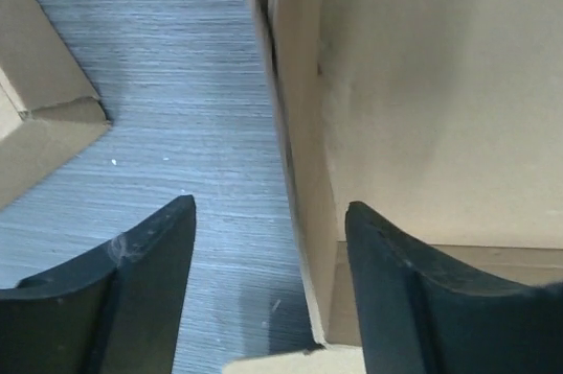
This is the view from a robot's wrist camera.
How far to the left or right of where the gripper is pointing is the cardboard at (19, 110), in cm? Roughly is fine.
Maybe 12 cm to the left.
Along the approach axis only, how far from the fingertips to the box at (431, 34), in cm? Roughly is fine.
9 cm more.
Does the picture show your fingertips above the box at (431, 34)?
No.
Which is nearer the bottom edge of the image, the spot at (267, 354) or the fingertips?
The spot at (267, 354) is closer to the bottom edge than the fingertips.
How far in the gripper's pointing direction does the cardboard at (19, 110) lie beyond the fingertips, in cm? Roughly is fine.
6 cm along the approach axis.
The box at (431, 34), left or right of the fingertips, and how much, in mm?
Close to 80 mm to the right.
